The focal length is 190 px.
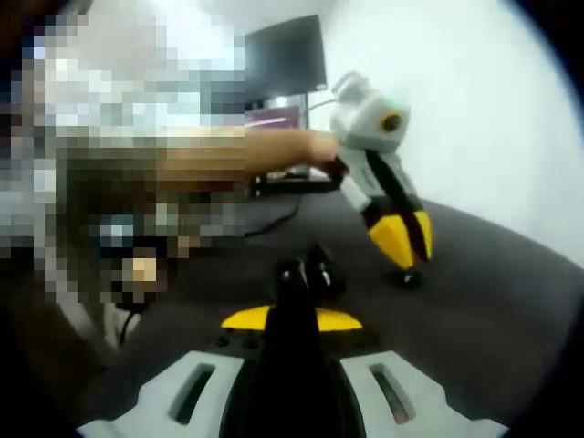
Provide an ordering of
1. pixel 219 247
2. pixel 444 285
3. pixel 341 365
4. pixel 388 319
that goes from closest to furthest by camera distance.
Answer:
1. pixel 341 365
2. pixel 388 319
3. pixel 444 285
4. pixel 219 247

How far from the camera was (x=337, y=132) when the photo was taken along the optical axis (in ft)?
0.621

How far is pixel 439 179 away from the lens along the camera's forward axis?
526mm

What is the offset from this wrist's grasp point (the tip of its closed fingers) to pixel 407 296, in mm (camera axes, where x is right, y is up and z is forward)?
(84, -8, 3)

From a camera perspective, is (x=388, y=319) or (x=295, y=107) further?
(x=295, y=107)

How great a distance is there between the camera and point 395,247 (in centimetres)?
14.4

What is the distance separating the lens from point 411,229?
0.543ft

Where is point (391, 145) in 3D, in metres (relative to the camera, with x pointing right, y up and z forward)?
(0.110, 0.083, 0.184)

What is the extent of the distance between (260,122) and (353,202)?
2.304 feet

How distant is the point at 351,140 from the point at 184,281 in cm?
21.7

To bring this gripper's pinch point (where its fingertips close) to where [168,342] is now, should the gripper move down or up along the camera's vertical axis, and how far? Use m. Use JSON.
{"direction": "down", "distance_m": 0.025}

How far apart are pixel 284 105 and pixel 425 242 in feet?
2.375

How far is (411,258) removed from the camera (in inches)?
5.61

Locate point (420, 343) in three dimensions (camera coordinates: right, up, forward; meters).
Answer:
(0.080, -0.077, 0.082)

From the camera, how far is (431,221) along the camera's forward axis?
33.5 centimetres

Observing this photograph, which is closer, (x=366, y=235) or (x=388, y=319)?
(x=388, y=319)

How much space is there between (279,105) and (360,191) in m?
0.686

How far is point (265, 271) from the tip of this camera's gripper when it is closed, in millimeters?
71

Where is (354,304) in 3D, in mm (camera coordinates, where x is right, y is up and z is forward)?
(47, -64, 132)

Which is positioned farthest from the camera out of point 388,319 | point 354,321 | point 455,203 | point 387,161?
point 455,203

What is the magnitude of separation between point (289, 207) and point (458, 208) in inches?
21.47

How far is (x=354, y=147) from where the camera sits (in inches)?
7.32

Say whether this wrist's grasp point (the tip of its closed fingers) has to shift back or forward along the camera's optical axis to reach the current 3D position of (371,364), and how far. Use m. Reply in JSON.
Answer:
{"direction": "back", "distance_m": 0.078}

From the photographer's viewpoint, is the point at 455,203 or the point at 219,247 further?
the point at 455,203

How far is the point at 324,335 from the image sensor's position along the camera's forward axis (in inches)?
2.98

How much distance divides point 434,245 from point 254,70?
2.619 ft

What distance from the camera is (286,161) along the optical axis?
0.724ft
